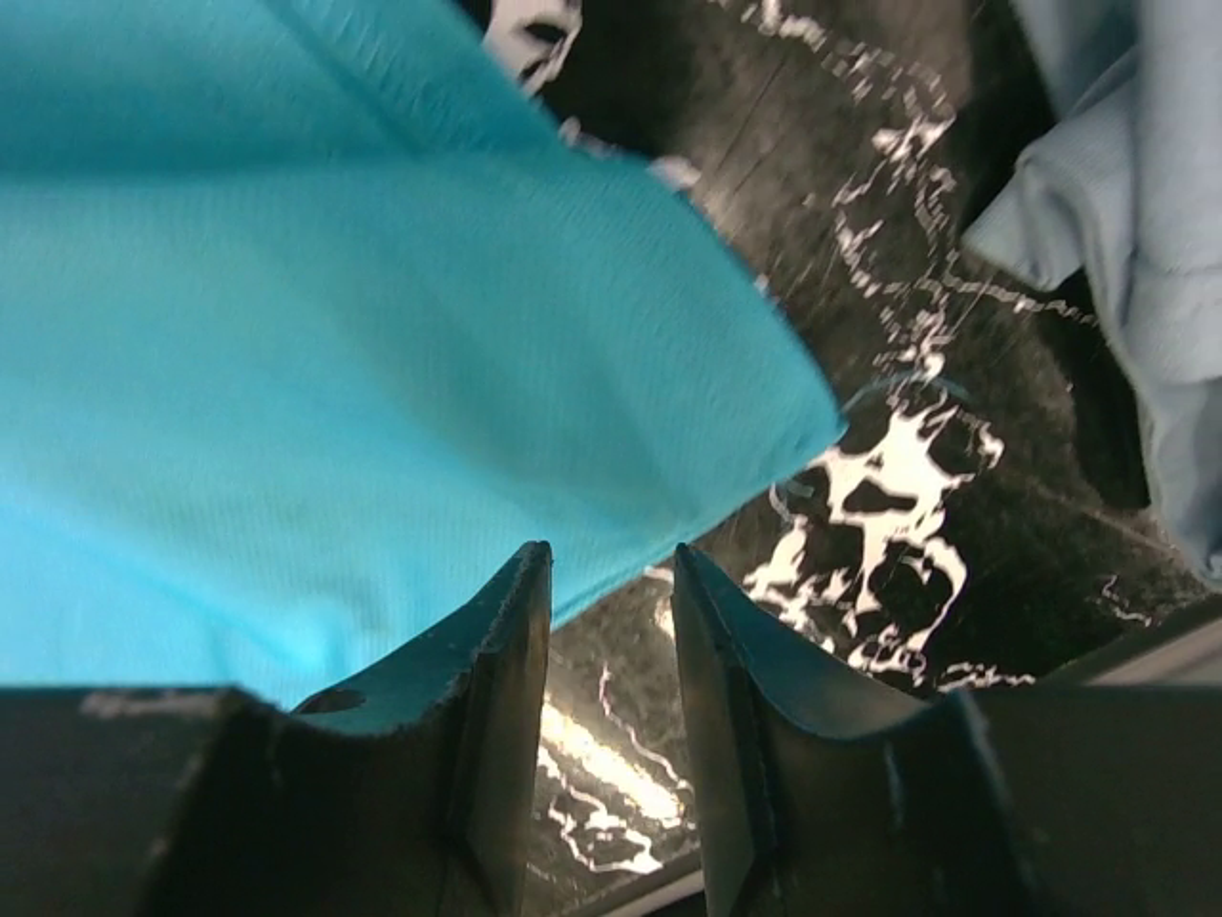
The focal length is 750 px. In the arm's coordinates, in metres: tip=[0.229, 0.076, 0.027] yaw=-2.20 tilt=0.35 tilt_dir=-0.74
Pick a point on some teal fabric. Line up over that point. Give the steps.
Teal fabric: pixel (346, 339)
Going straight down, the gripper lands at: (608, 539)
Error right in the image: about -0.047 m
Error up in the image: about 0.044 m
Image right, in the arm's axes = (cos(yaw), sin(yaw)) = (cos(-2.20), sin(-2.20)) = (-0.589, -0.808)
Image up, in the arm's axes = (-sin(yaw), cos(yaw)) = (0.808, -0.589)
Move = error right * image right + error up * image up = -0.047 * (-0.589, -0.808) + 0.044 * (0.808, -0.589) = (0.063, 0.012) m
New position = tip + move = (0.229, 0.076) + (0.063, 0.012) = (0.292, 0.088) m
Distance to move = sqrt(0.063^2 + 0.012^2) = 0.064 m
Lined up before the move (within 0.02 m)? 0.064 >= 0.02, so no
